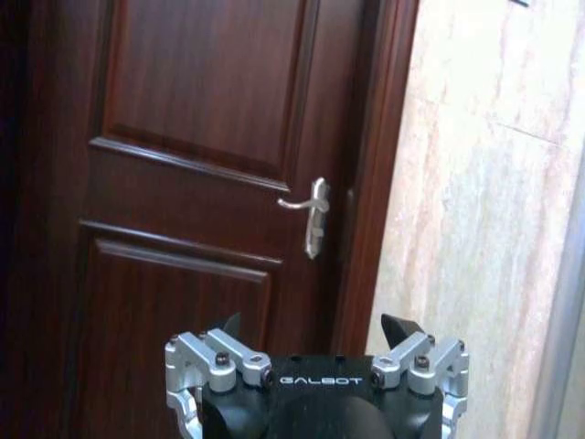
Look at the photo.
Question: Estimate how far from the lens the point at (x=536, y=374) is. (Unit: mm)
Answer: 749mm.

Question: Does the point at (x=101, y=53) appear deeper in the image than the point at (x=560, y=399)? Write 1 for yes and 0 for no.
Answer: 0

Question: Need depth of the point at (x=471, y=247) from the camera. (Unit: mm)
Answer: 689mm.

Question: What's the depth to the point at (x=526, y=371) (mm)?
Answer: 742mm.

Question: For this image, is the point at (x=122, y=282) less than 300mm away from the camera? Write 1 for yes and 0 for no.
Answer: 0

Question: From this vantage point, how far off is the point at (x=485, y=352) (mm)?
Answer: 717mm.

